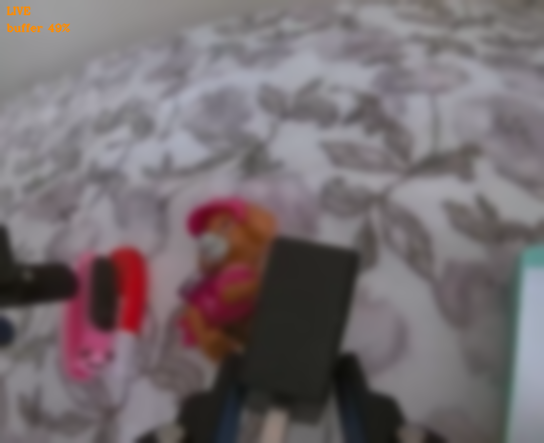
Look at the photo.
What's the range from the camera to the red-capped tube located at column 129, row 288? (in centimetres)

19.4 cm, roughly.

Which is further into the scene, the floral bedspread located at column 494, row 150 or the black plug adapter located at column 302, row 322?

The floral bedspread, it's more distant.

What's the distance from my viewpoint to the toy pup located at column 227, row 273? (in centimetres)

Around 16.7 cm.

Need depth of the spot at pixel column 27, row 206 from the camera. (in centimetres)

The spot at pixel column 27, row 206 sits about 29.5 cm away.

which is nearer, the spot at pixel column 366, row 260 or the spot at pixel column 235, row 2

The spot at pixel column 366, row 260 is closer to the camera.

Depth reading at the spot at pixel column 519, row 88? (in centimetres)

Approximately 20.7 cm.

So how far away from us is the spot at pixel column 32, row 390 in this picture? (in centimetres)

I'd estimate 19.4 cm.

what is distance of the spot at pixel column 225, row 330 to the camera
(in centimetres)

Approximately 16.4 cm.

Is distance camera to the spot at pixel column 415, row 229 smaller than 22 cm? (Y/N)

Y.

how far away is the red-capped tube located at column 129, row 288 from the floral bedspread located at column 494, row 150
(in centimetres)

approx 21.8 cm

